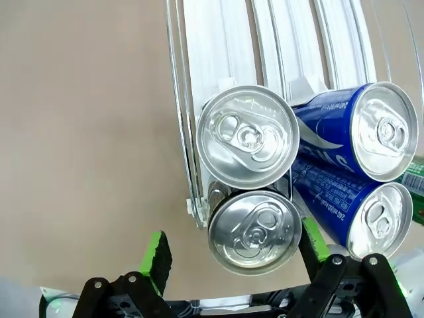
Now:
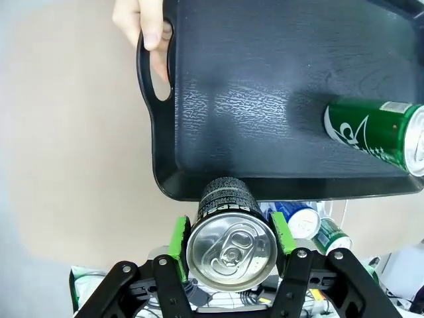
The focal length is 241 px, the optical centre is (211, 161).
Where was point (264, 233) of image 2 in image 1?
moved
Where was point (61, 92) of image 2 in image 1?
out of view
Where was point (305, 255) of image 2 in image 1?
on the gripper
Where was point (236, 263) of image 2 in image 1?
moved
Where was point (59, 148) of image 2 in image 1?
out of view
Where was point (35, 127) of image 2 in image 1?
out of view
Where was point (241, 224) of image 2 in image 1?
moved
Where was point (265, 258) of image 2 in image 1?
moved
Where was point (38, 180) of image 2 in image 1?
out of view
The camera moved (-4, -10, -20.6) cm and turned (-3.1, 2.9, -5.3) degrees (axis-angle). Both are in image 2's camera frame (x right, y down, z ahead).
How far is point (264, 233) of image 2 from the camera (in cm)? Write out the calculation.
In image 1: it moved, so can't triangulate
Depth ≈ 12.6 cm
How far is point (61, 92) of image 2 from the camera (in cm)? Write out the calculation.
In image 1: out of view, so can't triangulate
Depth ≈ 38.6 cm
